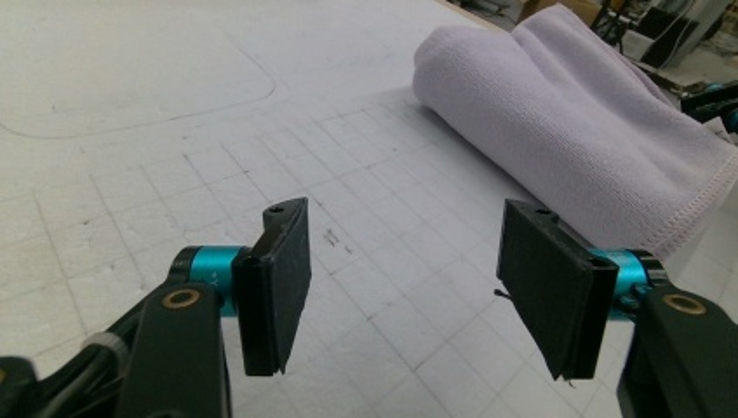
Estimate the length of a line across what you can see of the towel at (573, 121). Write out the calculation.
Actual size ≈ 17.3 cm
Edges: (458, 27), (702, 227)
Size in the image = √((702 - 458)² + (227 - 27)²) = 315 px
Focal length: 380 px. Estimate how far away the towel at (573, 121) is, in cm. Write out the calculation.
Distance = focal length × actual size / size in the image = 380 × 17.3 / 315 = 20.9 cm
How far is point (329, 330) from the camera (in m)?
0.13
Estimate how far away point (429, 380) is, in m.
0.13
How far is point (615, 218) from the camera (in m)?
0.18
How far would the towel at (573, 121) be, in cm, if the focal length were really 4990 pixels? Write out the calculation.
Distance = focal length × actual size / size in the image = 4990 × 17.3 / 315 = 274.1 cm
